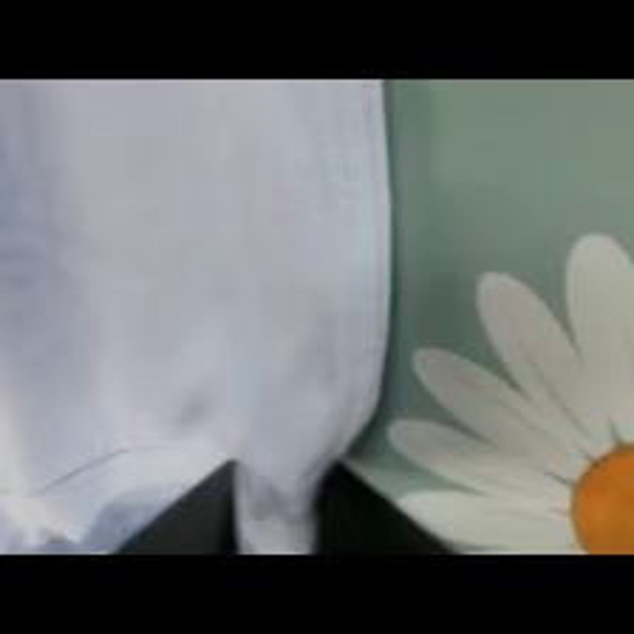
does pixel (624, 298) exceed 20 centimetres in distance from the camera
Answer in JSON.
Answer:
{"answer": false}
What's the distance to pixel (400, 496) from the camera position in cm? Answer in JSON.
Answer:
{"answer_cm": 16.0}
Which is at a greater distance from the camera, pixel (482, 140) or pixel (442, 499)? Answer in JSON.
Answer:
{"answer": "pixel (442, 499)"}
Tell me the distance from the viewpoint to pixel (510, 103). Use cm. Answer in JSON.
Answer:
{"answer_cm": 11.4}
Work out how far pixel (445, 360) is from pixel (601, 383). Use cm. Answer in JSON.
Answer:
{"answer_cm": 3.0}
Work out how far pixel (445, 360) is from the camera's viewpoint. Use cm. Answer in JSON.
Answer:
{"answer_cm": 14.0}
Compute the norm of the vector from pixel (624, 298) to pixel (400, 496). Use cm. Answer in JSON.
Answer:
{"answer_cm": 7.0}
How far from the camera would you say pixel (601, 383) is in cm? Answer in JSON.
Answer:
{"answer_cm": 12.6}
